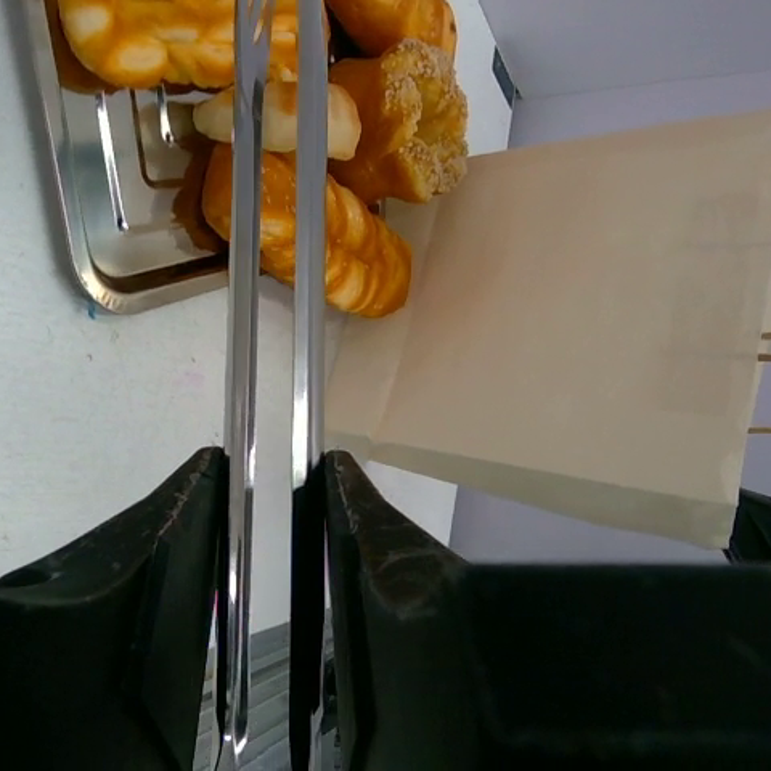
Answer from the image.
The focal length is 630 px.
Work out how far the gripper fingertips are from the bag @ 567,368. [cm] 36 centimetres
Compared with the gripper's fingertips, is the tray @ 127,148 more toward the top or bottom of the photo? Top
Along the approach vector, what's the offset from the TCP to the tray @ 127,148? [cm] 23 centimetres
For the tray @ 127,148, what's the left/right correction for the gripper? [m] Left 0.09 metres
